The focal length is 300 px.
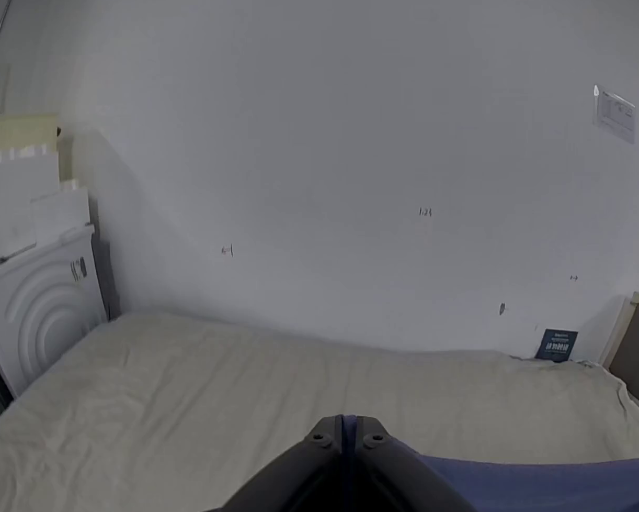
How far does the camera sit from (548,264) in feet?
2.69

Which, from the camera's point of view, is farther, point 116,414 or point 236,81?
point 236,81

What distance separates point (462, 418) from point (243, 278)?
83.3 cm

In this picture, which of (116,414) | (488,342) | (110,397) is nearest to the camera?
(116,414)

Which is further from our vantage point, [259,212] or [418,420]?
[259,212]

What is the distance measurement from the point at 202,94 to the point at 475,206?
38.09 inches

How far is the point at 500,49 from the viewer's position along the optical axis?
66.7 cm

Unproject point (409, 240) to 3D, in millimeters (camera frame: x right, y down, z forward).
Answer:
(278, -52, 898)

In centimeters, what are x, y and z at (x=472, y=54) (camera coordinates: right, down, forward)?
(43.9, -63.3, 69.6)

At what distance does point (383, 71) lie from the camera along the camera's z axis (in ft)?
2.53

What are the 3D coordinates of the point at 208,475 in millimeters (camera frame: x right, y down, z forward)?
(-235, 426, 459)

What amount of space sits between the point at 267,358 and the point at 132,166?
90.4 cm

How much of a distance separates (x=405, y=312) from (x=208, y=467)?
756mm

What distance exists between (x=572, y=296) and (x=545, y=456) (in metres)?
0.64

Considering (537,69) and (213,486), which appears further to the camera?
(537,69)

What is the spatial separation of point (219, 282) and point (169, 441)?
0.62 metres

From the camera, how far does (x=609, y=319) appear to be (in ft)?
2.62

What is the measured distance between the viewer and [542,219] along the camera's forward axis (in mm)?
788

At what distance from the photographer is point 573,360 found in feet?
2.78

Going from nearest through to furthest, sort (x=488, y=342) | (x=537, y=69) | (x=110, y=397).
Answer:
(x=110, y=397), (x=537, y=69), (x=488, y=342)

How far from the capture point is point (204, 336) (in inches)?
37.32

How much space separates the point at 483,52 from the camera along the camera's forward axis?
68.5 centimetres

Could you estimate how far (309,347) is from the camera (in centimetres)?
94.4
